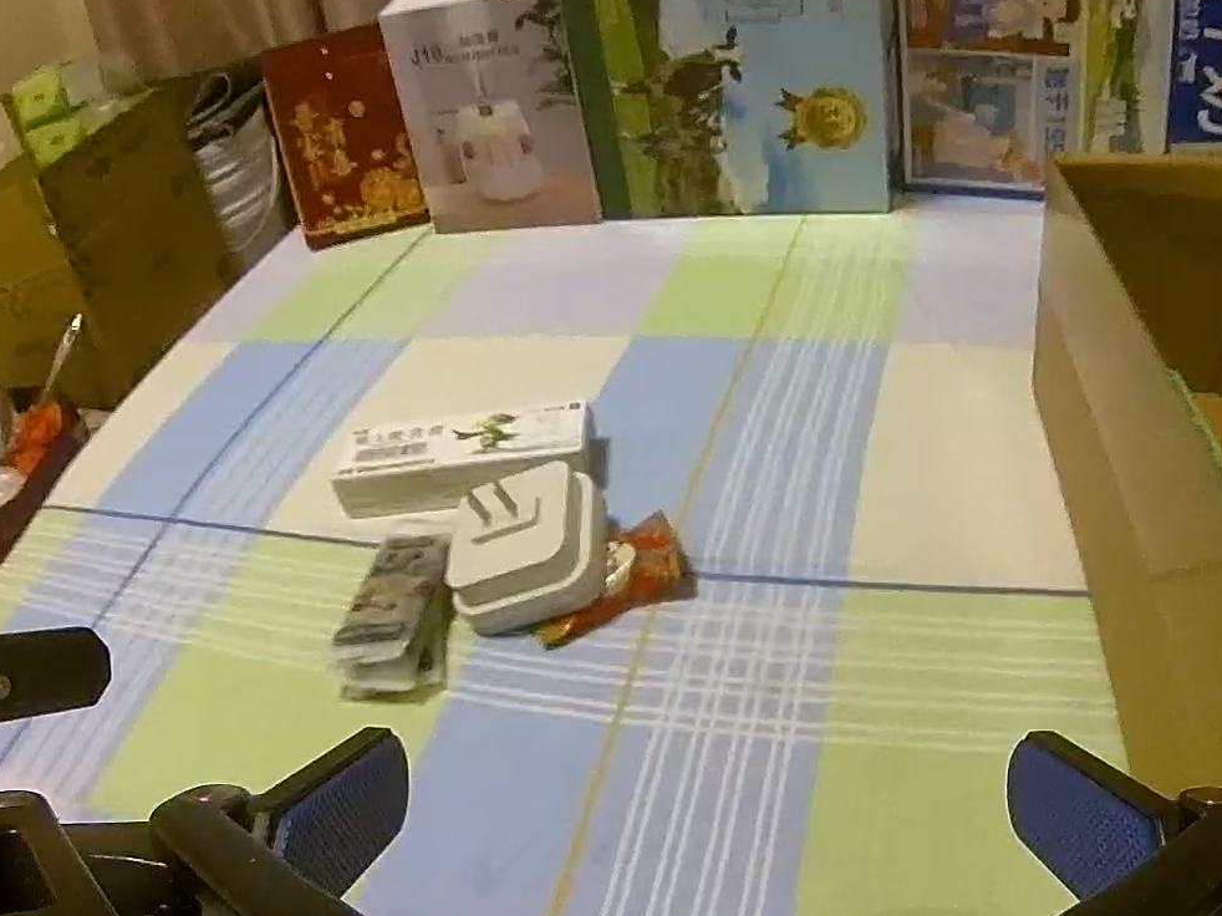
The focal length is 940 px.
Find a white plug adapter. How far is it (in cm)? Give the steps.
Location: (525, 560)
Opposite edges: (448, 574), (605, 522)
Size in the image = sqrt((605 - 448)^2 + (574 - 522)^2) = 165 px
Real size: about 6.7 cm
Depth = focal length * real size / size in the image = 940 * 6.7 / 165 = 38.2 cm
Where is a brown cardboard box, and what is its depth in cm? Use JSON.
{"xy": [111, 235], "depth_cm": 107.3}
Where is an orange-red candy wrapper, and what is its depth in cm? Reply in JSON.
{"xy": [643, 560], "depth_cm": 37.6}
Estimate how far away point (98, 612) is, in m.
0.412
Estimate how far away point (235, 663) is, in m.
0.376
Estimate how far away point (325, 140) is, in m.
0.622
